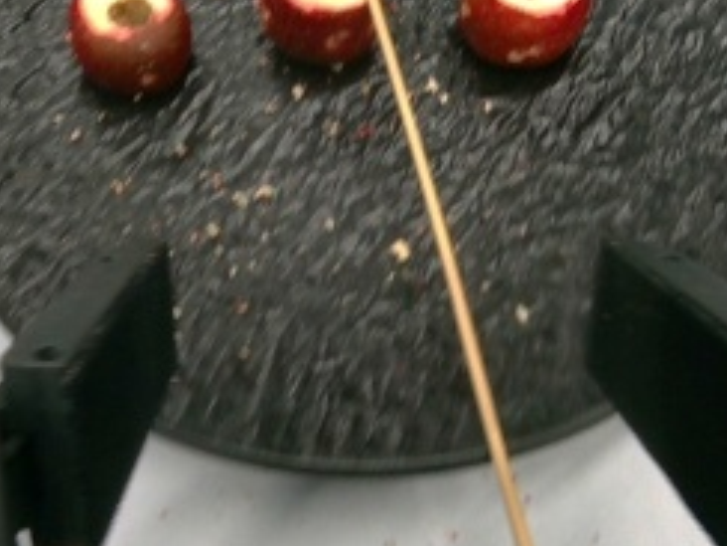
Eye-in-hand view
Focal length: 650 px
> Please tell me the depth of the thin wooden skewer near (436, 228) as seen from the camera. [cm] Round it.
Around 15 cm.
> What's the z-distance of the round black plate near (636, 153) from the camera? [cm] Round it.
Around 16 cm.
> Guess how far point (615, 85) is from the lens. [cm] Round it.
Around 16 cm.
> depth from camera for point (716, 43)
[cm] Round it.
Around 16 cm.
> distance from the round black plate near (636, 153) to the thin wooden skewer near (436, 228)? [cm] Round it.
Around 5 cm.
